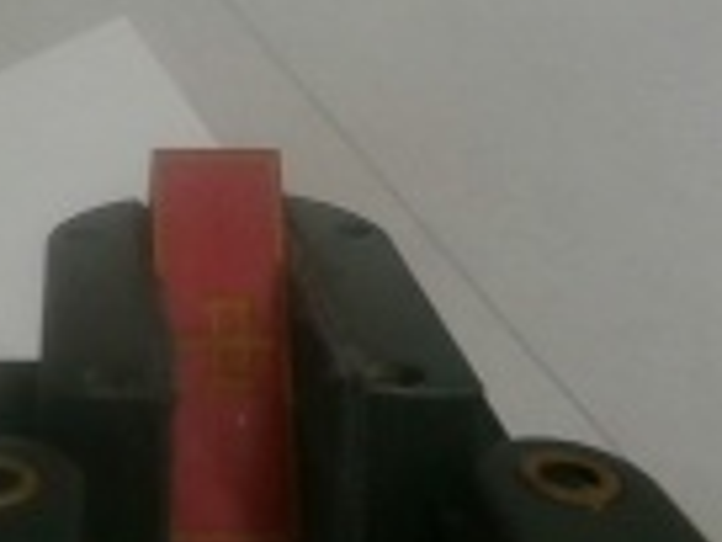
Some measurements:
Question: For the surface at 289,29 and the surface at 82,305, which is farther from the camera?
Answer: the surface at 289,29

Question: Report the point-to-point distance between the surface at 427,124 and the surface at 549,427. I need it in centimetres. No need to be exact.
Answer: 6cm

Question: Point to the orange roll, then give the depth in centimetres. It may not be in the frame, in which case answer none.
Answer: none

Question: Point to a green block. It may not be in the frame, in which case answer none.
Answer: none

